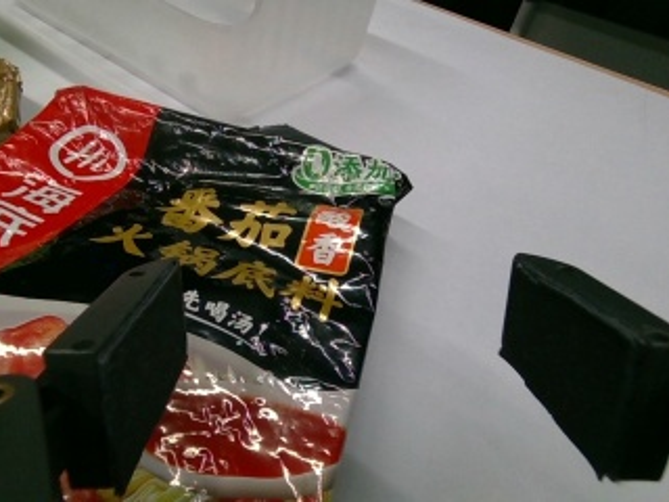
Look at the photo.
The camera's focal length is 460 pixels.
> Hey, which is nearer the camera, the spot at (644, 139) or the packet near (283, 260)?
The packet near (283, 260).
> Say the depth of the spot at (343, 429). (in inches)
Around 4.3 inches.
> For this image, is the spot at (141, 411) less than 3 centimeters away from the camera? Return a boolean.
False
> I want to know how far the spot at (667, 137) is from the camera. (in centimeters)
Around 31.5 centimeters.
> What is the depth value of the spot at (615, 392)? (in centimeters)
Around 7.0 centimeters.
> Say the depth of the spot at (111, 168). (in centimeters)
Around 16.7 centimeters.
